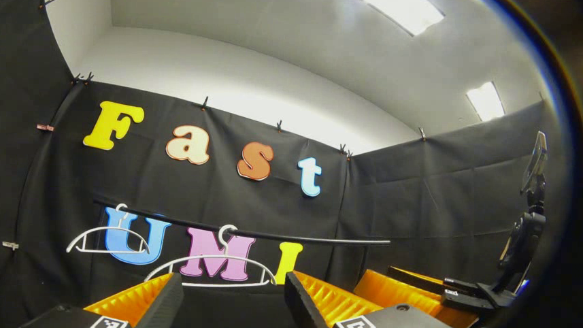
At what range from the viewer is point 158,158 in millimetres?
944

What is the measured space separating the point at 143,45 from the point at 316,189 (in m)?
2.231

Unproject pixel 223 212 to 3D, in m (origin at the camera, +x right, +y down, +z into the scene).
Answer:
(-0.335, 0.279, 1.025)

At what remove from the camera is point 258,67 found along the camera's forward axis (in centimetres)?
204.2

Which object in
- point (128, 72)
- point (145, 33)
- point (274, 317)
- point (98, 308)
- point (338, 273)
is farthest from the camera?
point (145, 33)

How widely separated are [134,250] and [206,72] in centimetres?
174.8

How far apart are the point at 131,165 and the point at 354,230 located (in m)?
1.222

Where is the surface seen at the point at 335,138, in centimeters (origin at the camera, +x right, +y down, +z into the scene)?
(42.2, -26.8, 200.7)

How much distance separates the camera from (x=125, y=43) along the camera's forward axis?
56.21 inches

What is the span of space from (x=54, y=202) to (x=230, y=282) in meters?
1.036

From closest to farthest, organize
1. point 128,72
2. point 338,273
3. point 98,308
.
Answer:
point 98,308 → point 338,273 → point 128,72

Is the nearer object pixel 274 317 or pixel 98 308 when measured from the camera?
pixel 98 308

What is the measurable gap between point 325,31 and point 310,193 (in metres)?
1.763

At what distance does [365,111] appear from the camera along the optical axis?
2358mm

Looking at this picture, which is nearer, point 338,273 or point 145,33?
point 338,273

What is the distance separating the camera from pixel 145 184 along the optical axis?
867mm

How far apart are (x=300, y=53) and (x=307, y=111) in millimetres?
784

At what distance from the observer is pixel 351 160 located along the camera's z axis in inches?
56.27

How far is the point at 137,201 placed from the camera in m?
0.816

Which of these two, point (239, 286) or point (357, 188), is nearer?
point (239, 286)

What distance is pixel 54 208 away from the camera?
546 mm

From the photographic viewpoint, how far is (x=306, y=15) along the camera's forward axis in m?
1.621

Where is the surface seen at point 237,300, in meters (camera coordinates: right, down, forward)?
(-0.223, 0.784, 0.876)
